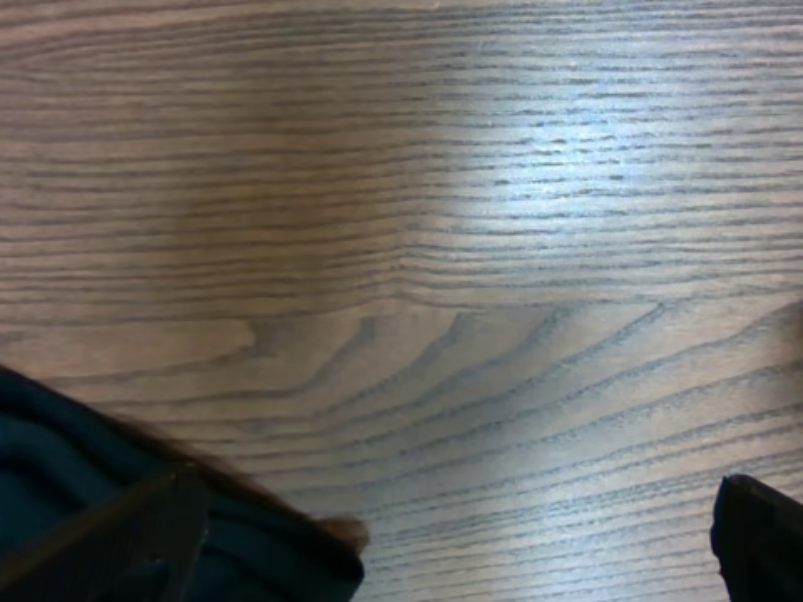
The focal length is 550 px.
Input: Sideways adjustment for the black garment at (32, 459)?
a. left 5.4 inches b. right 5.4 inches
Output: a.
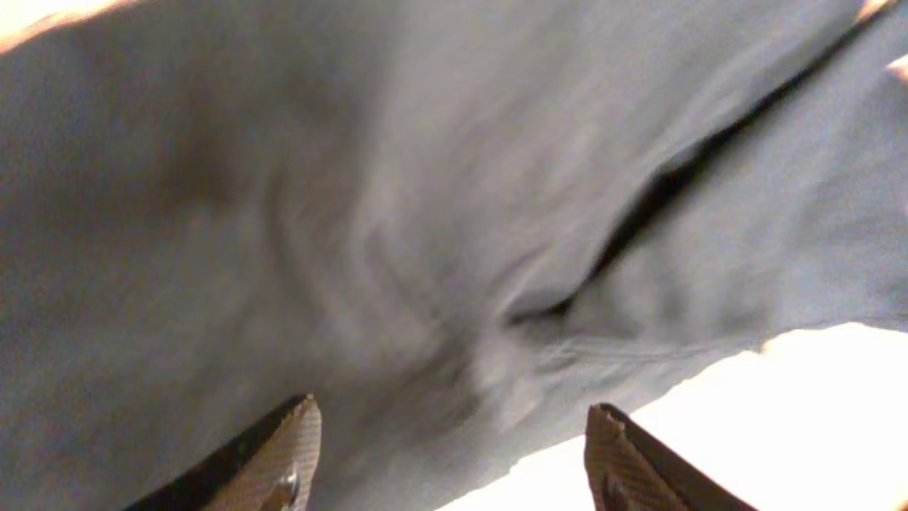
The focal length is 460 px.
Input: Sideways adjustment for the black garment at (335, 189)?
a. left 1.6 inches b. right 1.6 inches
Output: a.
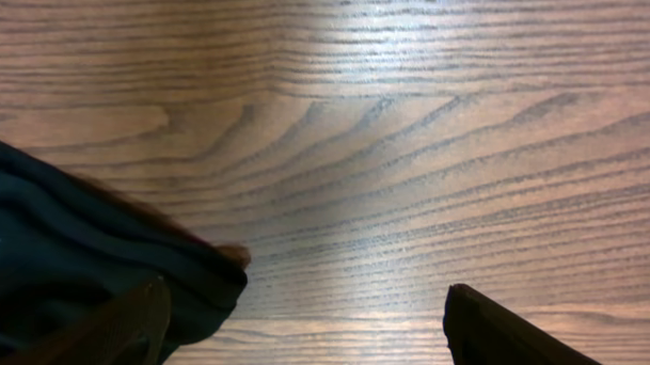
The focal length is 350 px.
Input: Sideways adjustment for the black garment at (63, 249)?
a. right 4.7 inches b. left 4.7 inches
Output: b.
